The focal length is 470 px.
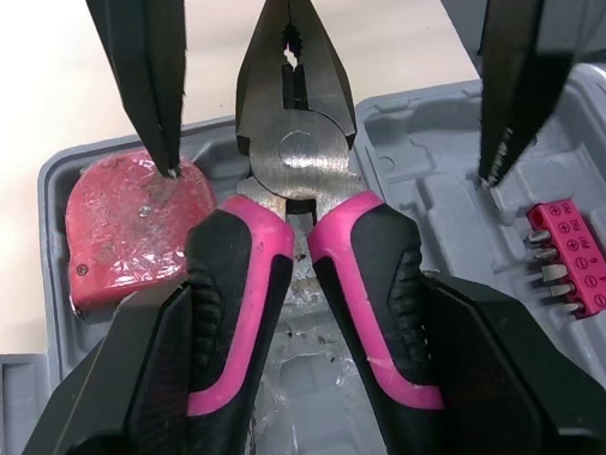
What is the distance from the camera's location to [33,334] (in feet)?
0.594

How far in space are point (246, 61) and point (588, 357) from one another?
0.161 metres

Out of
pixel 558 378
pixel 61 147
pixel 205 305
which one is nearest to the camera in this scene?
pixel 558 378

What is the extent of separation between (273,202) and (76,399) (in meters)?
0.057

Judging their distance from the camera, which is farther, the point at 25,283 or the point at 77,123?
the point at 77,123

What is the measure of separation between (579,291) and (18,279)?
0.744ft

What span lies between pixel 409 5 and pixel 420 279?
21.4 centimetres

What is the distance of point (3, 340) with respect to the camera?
17.9 centimetres

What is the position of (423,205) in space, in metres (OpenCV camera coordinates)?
(0.049, -0.009, 0.197)

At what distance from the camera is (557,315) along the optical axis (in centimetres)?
18.6

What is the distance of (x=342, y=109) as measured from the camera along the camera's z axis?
113mm

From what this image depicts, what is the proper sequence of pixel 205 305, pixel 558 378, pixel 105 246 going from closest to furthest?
pixel 558 378
pixel 205 305
pixel 105 246

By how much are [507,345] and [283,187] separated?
56 millimetres

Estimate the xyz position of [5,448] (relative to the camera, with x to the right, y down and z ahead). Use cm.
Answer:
(-9.0, 6.7, 13.2)

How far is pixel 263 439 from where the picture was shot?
0.165 metres

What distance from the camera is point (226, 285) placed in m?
0.091

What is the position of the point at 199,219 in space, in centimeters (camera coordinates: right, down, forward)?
(-4.1, -0.3, 18.2)

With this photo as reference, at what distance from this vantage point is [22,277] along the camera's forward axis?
0.189 meters

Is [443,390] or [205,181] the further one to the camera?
[205,181]

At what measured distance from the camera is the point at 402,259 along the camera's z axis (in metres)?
0.088

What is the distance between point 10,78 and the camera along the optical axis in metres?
0.225

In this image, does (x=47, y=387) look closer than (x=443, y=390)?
No

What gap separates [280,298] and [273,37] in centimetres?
6.7
